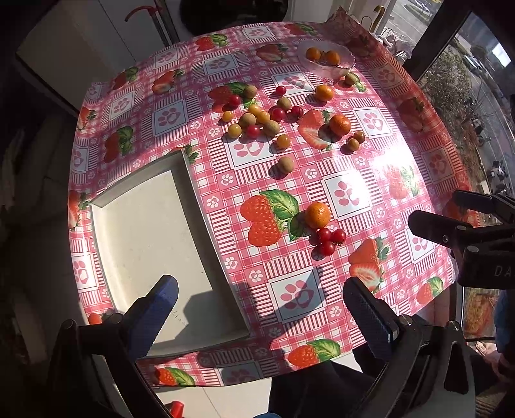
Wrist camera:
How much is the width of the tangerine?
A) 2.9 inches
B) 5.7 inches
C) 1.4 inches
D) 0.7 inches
C)
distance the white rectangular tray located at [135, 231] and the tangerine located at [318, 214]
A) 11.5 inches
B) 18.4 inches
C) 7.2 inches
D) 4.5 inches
A)
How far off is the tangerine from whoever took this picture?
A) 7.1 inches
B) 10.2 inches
B)
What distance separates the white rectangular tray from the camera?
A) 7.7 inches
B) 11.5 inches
B)
